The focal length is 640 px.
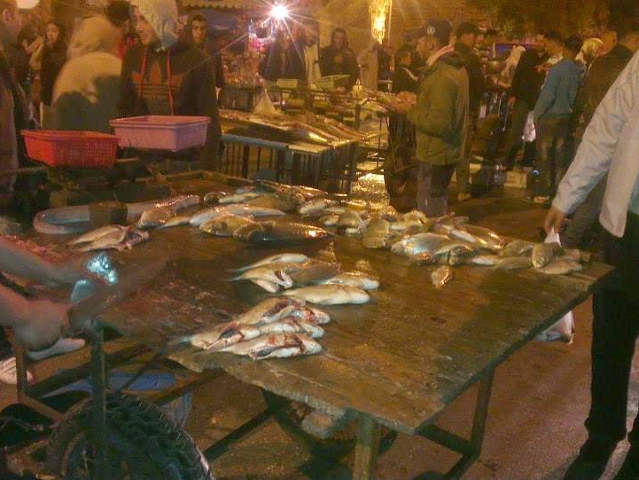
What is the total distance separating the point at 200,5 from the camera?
55.4 ft

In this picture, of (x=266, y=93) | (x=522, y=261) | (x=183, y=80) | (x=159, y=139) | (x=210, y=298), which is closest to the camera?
(x=210, y=298)

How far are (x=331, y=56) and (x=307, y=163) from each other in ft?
21.9

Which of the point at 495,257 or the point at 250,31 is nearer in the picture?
the point at 495,257

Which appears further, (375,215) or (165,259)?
(375,215)

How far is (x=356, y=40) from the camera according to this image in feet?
67.6

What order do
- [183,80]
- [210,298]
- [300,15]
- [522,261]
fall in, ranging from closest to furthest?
[210,298] < [522,261] < [183,80] < [300,15]

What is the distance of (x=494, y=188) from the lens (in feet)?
39.4

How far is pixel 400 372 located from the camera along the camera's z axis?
86.7 inches

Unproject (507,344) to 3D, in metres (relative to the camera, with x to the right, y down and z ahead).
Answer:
(0.72, 0.40, 2.49)

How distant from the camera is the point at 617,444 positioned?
399cm

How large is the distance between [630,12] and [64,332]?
21.6 feet

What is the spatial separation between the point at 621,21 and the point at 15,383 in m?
6.67

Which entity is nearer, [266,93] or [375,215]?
[375,215]

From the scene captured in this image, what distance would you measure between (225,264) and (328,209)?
1.23m

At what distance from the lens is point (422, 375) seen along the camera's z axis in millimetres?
2190

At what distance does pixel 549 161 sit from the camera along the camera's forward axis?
1060 cm

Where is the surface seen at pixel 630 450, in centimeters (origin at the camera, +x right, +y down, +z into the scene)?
(179, 121, 376)

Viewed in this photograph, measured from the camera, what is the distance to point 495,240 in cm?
382

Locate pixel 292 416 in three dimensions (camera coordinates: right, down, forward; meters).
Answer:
(-0.17, 1.13, 4.13)

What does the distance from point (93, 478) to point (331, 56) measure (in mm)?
13606

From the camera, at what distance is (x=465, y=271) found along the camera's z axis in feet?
11.0

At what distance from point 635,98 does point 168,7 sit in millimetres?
4110
